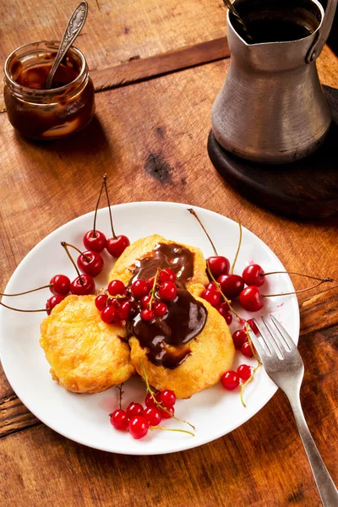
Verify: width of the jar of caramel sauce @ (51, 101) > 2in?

yes

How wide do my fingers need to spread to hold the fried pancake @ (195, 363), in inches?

about 2.5in

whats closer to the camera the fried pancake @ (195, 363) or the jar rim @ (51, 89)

the fried pancake

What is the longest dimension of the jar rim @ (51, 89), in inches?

about 2.7in

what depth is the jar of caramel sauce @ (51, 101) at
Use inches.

about 29.5in

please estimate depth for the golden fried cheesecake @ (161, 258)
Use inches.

about 25.5in

